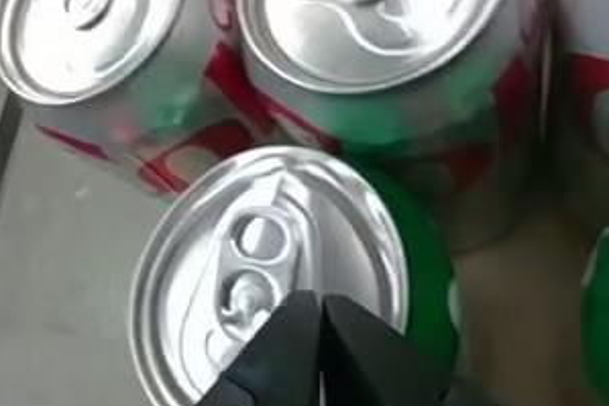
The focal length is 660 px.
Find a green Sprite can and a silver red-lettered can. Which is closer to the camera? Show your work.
Green Sprite can: pixel (288, 223), depth ≈ 11.7 cm
Silver red-lettered can: pixel (117, 54), depth ≈ 14.5 cm
Compare the depths: 11.7 < 14.5
Closer: green Sprite can
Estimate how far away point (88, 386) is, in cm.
137.1
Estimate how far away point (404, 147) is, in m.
0.132
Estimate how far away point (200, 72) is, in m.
0.148
